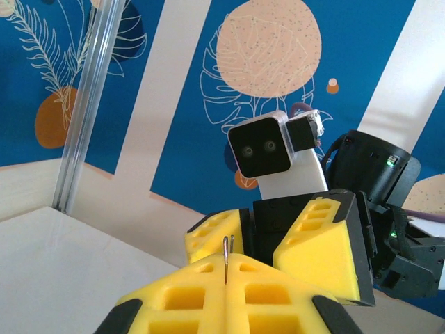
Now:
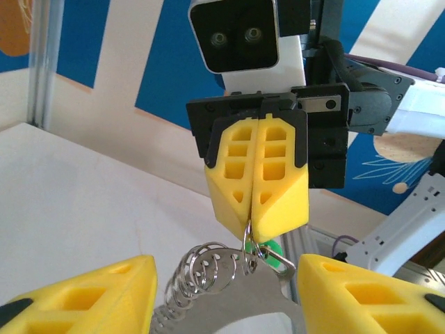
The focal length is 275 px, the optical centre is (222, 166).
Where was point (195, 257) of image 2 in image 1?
moved
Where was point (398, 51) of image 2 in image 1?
[405, 130]
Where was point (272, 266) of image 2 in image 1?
moved
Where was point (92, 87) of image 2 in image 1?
[113, 174]
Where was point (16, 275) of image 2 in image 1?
out of view
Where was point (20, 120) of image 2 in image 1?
[45, 204]
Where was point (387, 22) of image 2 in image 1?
[387, 105]
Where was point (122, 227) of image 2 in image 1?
hidden
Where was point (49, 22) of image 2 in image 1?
[84, 121]
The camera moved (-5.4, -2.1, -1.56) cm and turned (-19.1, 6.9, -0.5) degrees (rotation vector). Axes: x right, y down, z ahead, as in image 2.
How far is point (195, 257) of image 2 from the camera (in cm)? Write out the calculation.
In image 1: it moved, so can't triangulate
Depth by eye ≈ 12.6 cm
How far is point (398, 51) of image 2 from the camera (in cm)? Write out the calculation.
In image 1: (405, 130)
Lens distortion: small
With the camera's turn undone = (405, 130) rotated by (19.1, -6.9, 0.5) degrees = (377, 37)
Disparity in x = 377 - 398 = -21 px
Pixels from centre = 377 - 222 = 155 px
Depth = (focal length * move right - pixels from centre * move ahead) / disparity = (275 * (-5.4) - 155 * (-1.56)) / (-21) = (-1485 - (-241.8)) / (-21) = -1243.2 / (-21) = 59.2 cm
